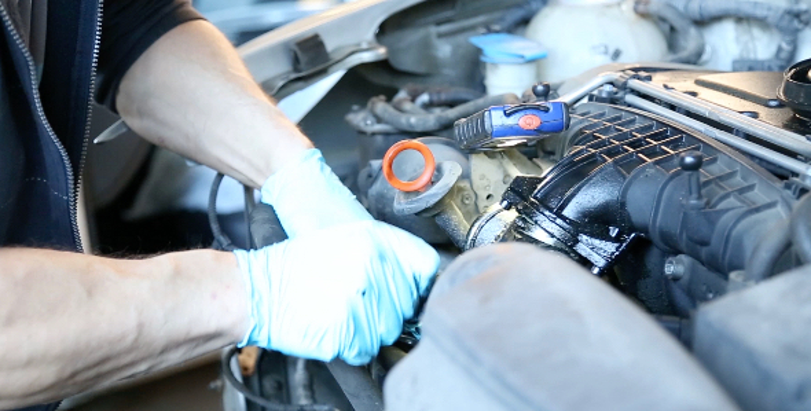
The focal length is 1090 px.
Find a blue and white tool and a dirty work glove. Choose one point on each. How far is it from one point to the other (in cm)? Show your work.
Blue and white tool: at (512, 125), depth ≈ 94.0 cm
Dirty work glove: at (336, 290), depth ≈ 90.3 cm
Offset across the image ≈ 20.5 cm
Depth offset = 94.0 - 90.3 = 3.7 cm
Distance = √(offset across the image² + depth offset²) = √(20.5² + 3.7²) = 20.8 cm
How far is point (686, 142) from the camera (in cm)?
93.5
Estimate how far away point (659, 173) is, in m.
0.883
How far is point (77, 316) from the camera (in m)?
0.851
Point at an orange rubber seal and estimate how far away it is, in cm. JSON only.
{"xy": [425, 169], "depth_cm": 96.4}
